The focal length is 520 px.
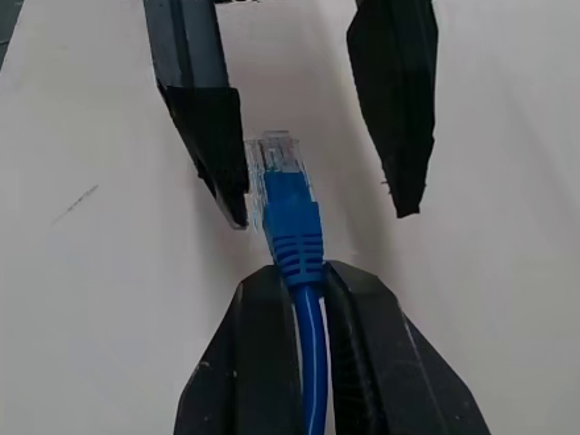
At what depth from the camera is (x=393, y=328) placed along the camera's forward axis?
74mm

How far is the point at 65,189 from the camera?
178mm

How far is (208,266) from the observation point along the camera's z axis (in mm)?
166

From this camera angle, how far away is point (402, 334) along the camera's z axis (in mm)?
74

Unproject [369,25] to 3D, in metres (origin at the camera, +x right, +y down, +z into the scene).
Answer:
(0.019, -0.047, 0.131)

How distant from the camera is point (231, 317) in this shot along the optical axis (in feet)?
0.26

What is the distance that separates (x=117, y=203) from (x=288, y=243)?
0.10 metres

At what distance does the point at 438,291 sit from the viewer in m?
0.17

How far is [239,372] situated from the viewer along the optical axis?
0.216ft

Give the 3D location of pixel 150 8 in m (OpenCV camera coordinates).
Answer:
(-0.030, -0.044, 0.110)

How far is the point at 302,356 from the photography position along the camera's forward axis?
8.8 cm

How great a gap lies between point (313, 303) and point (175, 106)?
50mm

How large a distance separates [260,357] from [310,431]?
0.02m

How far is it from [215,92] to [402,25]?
0.04m

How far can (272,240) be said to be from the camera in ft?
0.33

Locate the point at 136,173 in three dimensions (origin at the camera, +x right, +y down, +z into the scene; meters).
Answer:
(-0.055, -0.016, 0.183)
